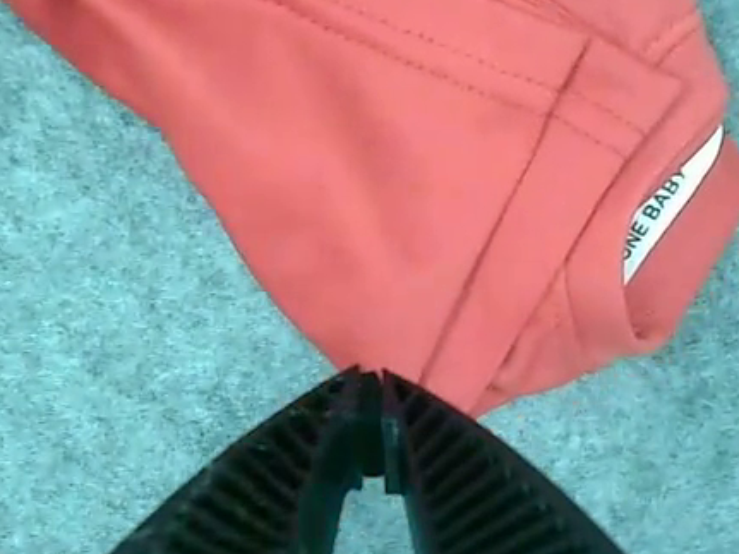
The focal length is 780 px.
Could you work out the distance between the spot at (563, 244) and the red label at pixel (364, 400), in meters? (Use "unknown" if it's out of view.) unknown
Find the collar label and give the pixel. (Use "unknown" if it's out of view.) (666, 216)
